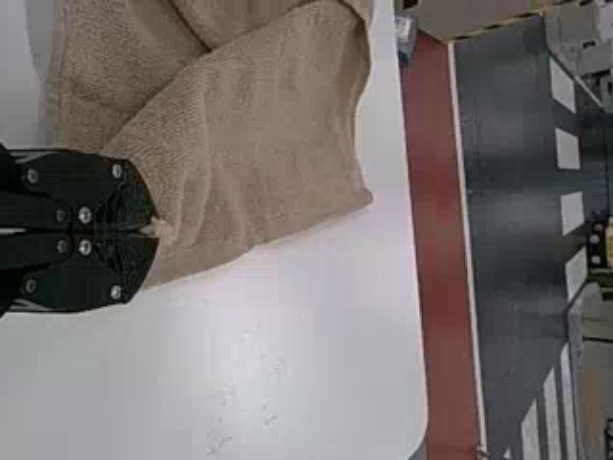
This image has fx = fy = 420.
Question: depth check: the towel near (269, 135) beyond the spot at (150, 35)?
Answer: yes

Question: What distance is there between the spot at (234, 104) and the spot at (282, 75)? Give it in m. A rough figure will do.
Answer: 0.05 m

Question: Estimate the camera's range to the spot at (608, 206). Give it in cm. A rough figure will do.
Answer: 1058 cm

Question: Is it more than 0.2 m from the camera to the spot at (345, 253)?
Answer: yes

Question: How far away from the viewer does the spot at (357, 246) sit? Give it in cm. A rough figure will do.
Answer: 43 cm

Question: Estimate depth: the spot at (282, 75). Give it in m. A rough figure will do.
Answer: 0.32 m

